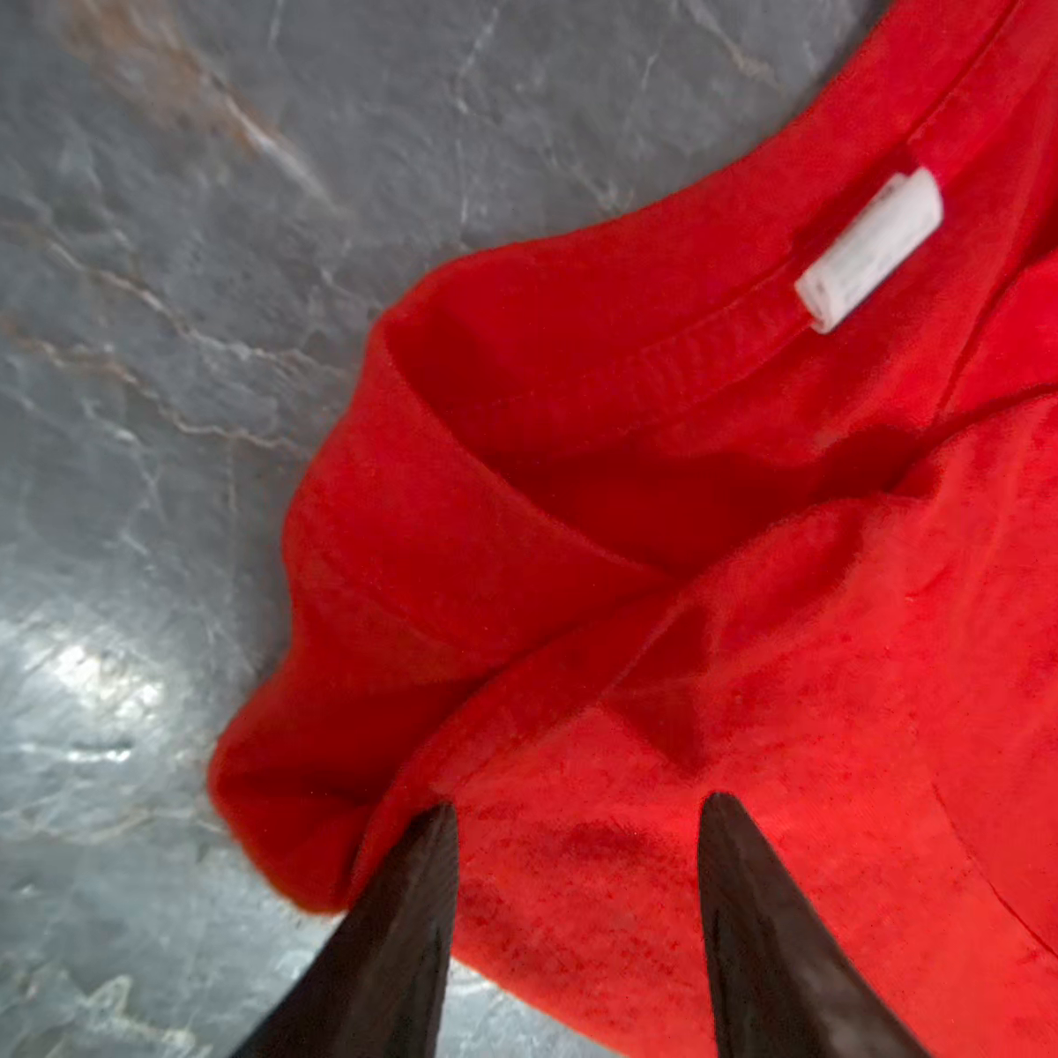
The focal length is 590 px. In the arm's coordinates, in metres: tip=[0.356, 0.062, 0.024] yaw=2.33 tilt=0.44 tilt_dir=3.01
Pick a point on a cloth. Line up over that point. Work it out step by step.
Cloth: at (977, 575)
Where the gripper would land: (556, 810)
Error right in the image: about 0.088 m
Error up in the image: about 0.031 m
Image right, in the arm's axes = (cos(yaw), sin(yaw)) = (cos(2.33), sin(2.33)) = (-0.688, 0.725)
Image up, in the arm's axes = (-sin(yaw), cos(yaw)) = (-0.725, -0.688)
Move = error right * image right + error up * image up = 0.088 * (-0.688, 0.725) + 0.031 * (-0.725, -0.688) = (-0.083, 0.042) m
Goal = tip + move = (0.356, 0.062) + (-0.083, 0.042) = (0.273, 0.104) m
Distance to move = sqrt((-0.083)^2 + 0.042^2) = 0.093 m
Already lined up (within 0.02 m)? 0.093 >= 0.02, so no
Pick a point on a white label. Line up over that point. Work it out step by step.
White label: at (900, 214)
Where the gripper would land: (556, 810)
Error right in the image: about 0.054 m
Error up in the image: about 0.092 m
Image right, in the arm's axes = (cos(yaw), sin(yaw)) = (cos(2.33), sin(2.33)) = (-0.688, 0.725)
Image up, in the arm's axes = (-sin(yaw), cos(yaw)) = (-0.725, -0.688)
Move = error right * image right + error up * image up = 0.054 * (-0.688, 0.725) + 0.092 * (-0.725, -0.688) = (-0.104, -0.024) m
Goal = tip + move = (0.356, 0.062) + (-0.104, -0.024) = (0.252, 0.038) m
Distance to move = sqrt((-0.104)^2 + (-0.024)^2) = 0.107 m
Already lined up (within 0.02 m)? 0.107 >= 0.02, so no
